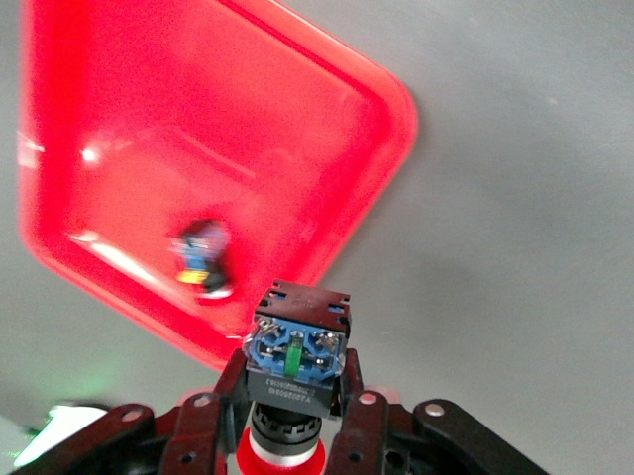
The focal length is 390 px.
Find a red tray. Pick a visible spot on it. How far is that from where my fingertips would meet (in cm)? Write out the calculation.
Where the fingertips would meet: at (296, 386), depth ~ 16.4 cm
Red tray: at (172, 114), depth ~ 29.7 cm
Forward = object depth - fingertip depth = 29.7 - 16.4 = 13.3 cm
Right of the fingertips ~ -10.4 cm
Down from the fingertips ~ -16.2 cm
Total distance = sqrt(forward**2 + right**2 + down**2) = sqrt(13.3**2 + (-10.4)**2 + (-16.2)**2) = 23.4 cm
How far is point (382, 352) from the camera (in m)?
0.361
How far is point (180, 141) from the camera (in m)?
0.308
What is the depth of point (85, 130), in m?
0.328
